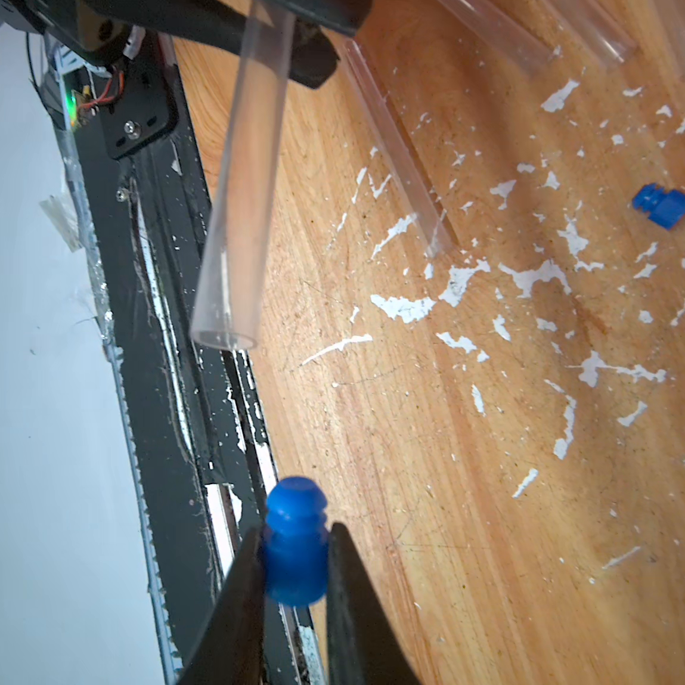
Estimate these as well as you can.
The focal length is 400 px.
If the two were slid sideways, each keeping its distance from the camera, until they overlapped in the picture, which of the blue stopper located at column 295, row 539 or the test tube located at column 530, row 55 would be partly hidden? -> the test tube
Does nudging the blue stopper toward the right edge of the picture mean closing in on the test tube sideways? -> yes
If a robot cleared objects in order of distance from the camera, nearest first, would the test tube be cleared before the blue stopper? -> no
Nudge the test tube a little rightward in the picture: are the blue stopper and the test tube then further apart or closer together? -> further apart
